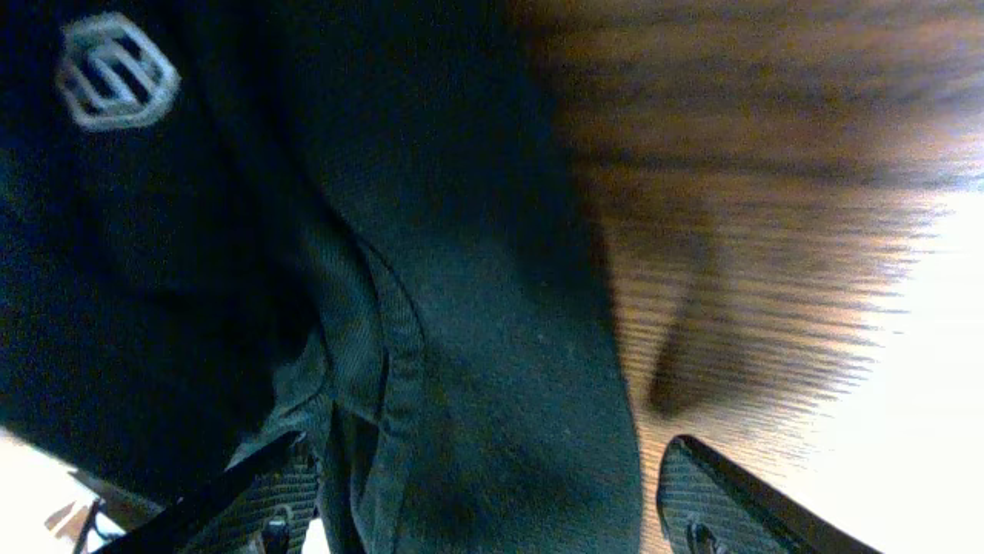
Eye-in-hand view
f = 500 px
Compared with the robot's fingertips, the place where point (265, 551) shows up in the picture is lower.
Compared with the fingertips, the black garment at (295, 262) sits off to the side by 4 cm to the left.
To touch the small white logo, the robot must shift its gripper 6 cm to the left, 7 cm up and 1 cm forward.
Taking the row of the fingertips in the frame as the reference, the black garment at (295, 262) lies above it.
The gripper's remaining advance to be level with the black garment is 2 cm.
